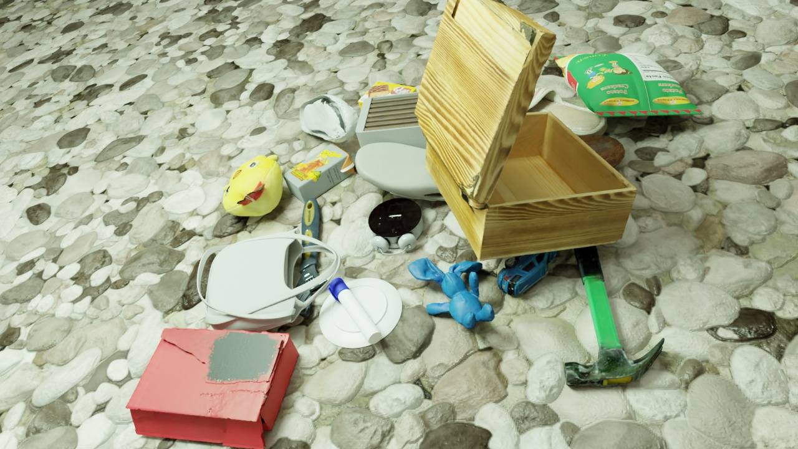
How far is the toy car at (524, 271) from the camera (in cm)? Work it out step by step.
Opposite edges: (503, 291), (556, 251)
Physical size ≈ 10.1 cm
Apparent size = √((556 - 503)² + (291 - 251)²) = 66 px
Focal length ≈ 570 px
Distance = focal length × physical size / apparent size = 570 × 10.1 / 66 = 87.2 cm
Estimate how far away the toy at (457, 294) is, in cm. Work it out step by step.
Opposite edges: (408, 265), (494, 318)
Physical size ≈ 14.9 cm
Apparent size = √((494 - 408)² + (318 - 265)²) = 101 px
Distance = focal length × physical size / apparent size = 570 × 14.9 / 101 = 84.1 cm
